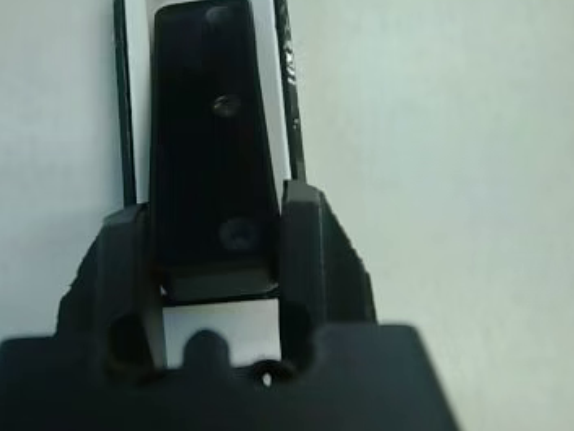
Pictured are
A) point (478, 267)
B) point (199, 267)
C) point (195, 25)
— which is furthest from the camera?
point (478, 267)

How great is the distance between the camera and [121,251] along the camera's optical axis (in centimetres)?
9.1

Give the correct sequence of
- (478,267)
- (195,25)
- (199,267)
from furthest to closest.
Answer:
1. (478,267)
2. (195,25)
3. (199,267)

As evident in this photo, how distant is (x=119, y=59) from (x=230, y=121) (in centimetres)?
4.0

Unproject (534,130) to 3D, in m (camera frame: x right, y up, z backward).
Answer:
(0.076, 0.026, -0.163)

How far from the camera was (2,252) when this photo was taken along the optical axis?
0.138 m

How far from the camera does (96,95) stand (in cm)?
14.9

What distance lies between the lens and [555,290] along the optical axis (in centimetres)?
15.5

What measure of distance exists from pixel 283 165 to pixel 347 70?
0.164ft

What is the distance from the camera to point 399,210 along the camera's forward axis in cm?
15.4

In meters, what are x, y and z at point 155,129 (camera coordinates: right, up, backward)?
(-0.033, 0.022, -0.120)

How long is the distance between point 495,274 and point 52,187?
0.138 meters

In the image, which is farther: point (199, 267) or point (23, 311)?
point (23, 311)

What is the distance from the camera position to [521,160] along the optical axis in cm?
16.1

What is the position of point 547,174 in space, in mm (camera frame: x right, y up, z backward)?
(79, 12, -161)

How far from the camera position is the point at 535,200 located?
0.523 feet

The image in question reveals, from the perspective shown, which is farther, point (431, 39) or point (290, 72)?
point (431, 39)

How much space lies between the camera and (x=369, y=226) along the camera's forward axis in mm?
153

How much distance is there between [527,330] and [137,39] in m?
0.141

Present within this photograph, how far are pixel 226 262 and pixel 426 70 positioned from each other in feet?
0.322

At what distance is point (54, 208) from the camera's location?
14.2 centimetres
